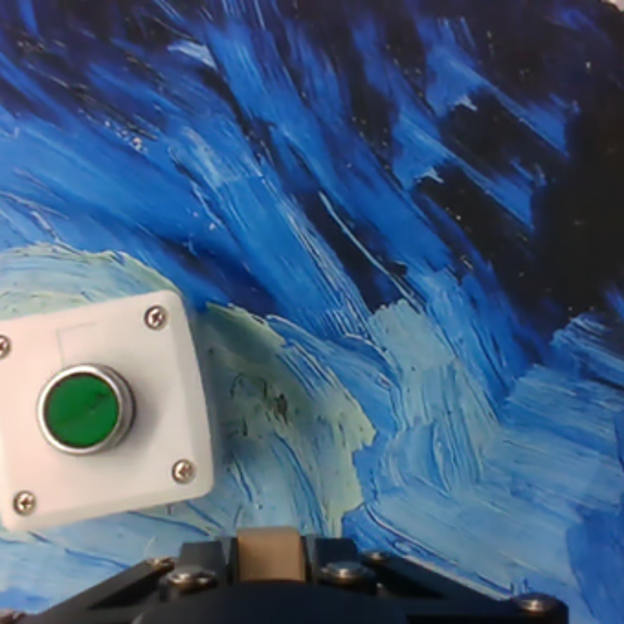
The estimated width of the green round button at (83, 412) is 2 centimetres.
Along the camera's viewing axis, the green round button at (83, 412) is 25 centimetres out.
